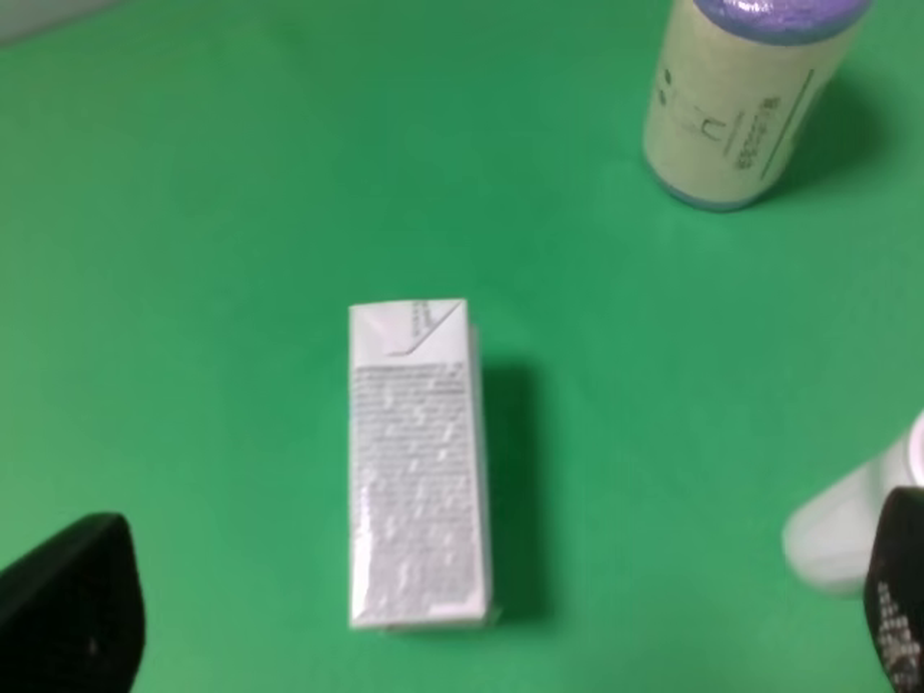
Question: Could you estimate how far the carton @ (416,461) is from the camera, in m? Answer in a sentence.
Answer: From the viewpoint of this photo, the carton @ (416,461) is 0.279 m away.

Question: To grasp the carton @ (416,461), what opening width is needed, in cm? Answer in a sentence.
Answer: For the carton @ (416,461), the width is 4.3 cm.

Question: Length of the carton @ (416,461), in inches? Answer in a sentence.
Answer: Measured end to end, the carton @ (416,461) is approximately 4.1 in.

